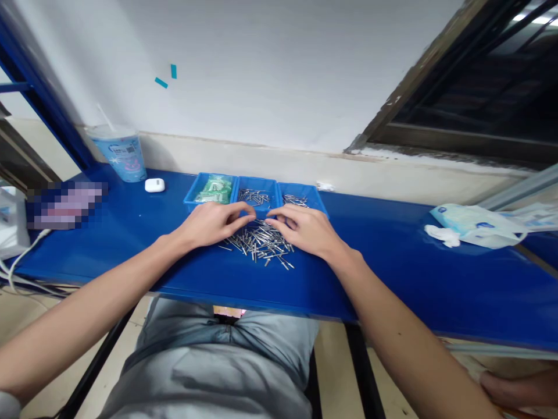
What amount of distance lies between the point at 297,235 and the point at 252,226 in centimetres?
10.7

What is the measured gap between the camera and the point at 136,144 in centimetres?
33.4

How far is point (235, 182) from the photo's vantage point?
0.414 m

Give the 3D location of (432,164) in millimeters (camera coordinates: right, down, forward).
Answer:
(373, -150, 550)

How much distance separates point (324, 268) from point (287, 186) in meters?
0.249

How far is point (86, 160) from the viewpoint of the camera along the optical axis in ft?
1.299

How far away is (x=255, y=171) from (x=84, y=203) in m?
0.417

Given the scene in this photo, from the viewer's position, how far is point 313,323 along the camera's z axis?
49.0 centimetres

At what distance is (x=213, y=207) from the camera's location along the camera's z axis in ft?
0.866

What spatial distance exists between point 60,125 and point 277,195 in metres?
0.544

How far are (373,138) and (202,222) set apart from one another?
0.499 m

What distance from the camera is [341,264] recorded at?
11.45 inches

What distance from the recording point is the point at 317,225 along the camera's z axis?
11.43 inches

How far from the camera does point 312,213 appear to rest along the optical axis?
30.0 cm

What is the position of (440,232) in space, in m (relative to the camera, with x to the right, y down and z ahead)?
(0.350, 0.067, 0.498)

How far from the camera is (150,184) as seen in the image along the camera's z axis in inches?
15.07

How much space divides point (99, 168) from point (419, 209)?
0.911m

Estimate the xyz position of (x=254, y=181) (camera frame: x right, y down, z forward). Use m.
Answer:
(-0.063, -0.095, 0.459)
